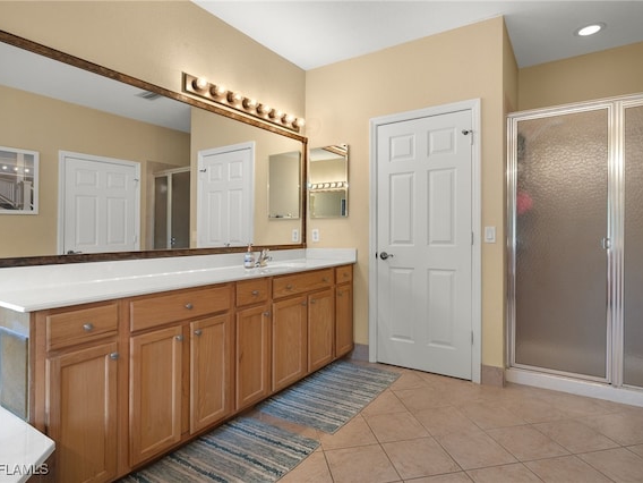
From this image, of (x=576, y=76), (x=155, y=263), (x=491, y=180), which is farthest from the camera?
(x=576, y=76)

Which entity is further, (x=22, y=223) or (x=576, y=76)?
(x=576, y=76)

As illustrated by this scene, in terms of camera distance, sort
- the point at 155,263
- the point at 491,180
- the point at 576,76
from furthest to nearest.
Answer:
the point at 576,76 → the point at 491,180 → the point at 155,263

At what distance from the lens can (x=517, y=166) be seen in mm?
2737

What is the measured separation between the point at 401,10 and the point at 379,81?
62 centimetres

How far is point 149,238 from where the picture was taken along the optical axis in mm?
2213

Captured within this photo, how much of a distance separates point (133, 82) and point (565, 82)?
3502 millimetres

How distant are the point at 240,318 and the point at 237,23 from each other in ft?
7.08

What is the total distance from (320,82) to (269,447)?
301 centimetres

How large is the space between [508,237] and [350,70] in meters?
1.98

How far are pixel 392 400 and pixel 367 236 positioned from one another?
134cm

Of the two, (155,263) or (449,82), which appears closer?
(155,263)

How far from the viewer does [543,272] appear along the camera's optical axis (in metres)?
2.65

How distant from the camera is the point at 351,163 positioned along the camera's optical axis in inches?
129

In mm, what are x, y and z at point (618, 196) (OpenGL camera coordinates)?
(1996, 300, -2393)

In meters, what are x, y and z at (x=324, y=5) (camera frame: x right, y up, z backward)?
(0.02, 1.63, -2.53)

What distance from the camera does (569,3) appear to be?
8.03 feet

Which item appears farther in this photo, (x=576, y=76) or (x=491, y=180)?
(x=576, y=76)

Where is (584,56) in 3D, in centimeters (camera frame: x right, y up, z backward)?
(231, 162, -314)

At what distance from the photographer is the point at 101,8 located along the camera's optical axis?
201 centimetres

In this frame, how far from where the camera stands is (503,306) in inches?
103

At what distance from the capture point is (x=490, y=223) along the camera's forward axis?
8.69 ft

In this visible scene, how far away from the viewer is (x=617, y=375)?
240 cm
